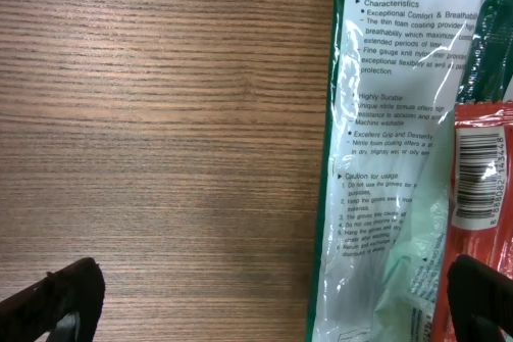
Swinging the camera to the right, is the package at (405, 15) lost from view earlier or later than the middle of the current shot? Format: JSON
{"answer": "later"}
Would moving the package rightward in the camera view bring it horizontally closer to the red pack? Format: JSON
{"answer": "yes"}
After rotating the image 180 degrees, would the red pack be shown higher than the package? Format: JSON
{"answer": "yes"}
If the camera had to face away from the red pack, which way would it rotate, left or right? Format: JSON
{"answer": "left"}
